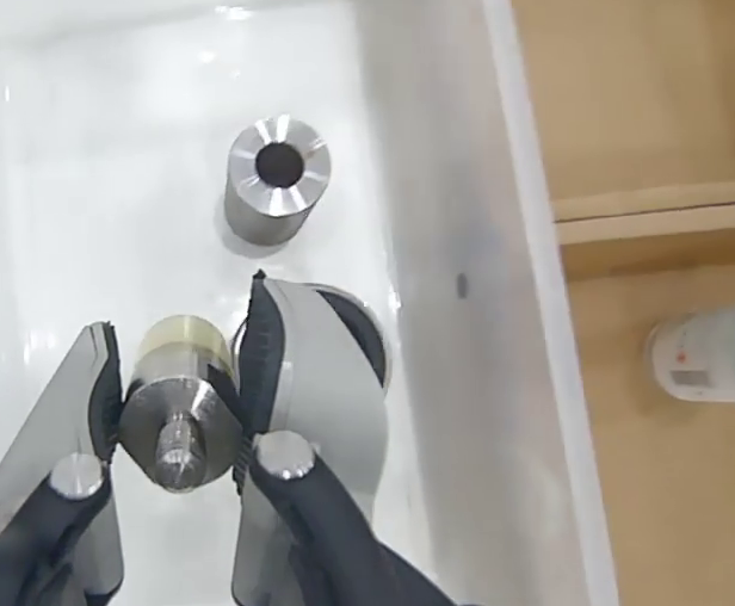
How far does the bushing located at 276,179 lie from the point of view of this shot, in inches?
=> Looks like 8.4 inches.
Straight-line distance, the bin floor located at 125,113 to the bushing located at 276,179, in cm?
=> Just about 9.5 centimetres.
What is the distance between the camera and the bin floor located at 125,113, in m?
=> The bin floor located at 125,113 sits about 0.249 metres away.
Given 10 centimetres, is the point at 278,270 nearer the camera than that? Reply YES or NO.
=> NO
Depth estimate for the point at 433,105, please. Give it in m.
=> Approximately 0.229 metres.
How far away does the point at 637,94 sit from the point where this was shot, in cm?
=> It's roughly 30.8 centimetres from the lens.
